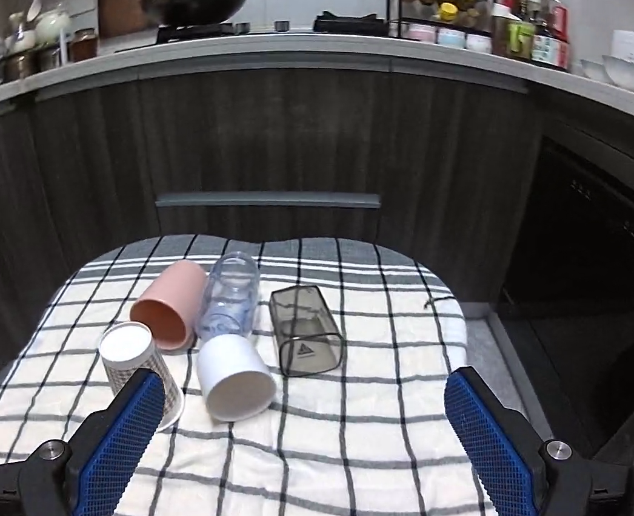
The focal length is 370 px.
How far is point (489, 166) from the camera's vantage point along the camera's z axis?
87.2cm

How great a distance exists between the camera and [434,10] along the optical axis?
108.3 centimetres

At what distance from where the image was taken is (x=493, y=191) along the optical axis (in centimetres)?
90.6

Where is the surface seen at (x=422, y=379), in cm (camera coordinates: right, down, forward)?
(11.6, 13.2, 38.0)

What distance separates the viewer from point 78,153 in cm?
84.8

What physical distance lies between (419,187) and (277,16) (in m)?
0.852

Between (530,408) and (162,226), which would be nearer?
(530,408)

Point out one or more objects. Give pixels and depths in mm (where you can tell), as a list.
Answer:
- checked paper cup (136, 360)
- checked cloth (311, 464): 293 mm
- smoky grey cup (306, 330): 370 mm
- white cup (236, 377): 305 mm
- pink cup (171, 304): 378 mm
- clear cup (231, 297)

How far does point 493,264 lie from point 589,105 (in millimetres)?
565

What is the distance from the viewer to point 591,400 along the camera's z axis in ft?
1.863

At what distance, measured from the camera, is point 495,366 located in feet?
3.274

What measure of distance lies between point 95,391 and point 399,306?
1.286 feet

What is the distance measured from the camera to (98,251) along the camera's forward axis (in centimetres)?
101.6

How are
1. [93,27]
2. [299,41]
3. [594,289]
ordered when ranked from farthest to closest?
[93,27], [299,41], [594,289]

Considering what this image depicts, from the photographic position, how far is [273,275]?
1.770 ft

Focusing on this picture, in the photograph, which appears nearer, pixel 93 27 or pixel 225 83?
pixel 225 83

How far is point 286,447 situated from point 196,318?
0.573ft

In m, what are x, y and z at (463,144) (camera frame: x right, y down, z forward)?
(0.366, -0.282, 0.848)
